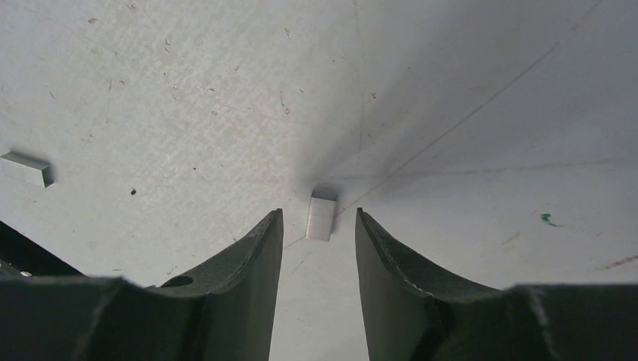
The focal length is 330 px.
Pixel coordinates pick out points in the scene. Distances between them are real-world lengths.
<question>The point at (489,147) from the point at (257,143), distance?</question>
<answer>About 10.2 cm apart.</answer>
<question>Which has more distance from the camera: the point at (489,147) or the point at (153,172)?</question>
<answer>My answer is the point at (153,172).</answer>
<question>What depth does the camera see the point at (281,195) at?</question>
<answer>About 16.5 cm.</answer>
<question>How far apart, point to point, are the point at (38,92) and the point at (475,220)?</question>
<answer>Around 21.8 cm, point to point.</answer>
<question>Find the depth of the point at (475,220).</question>
<answer>Maybe 15.7 cm.</answer>
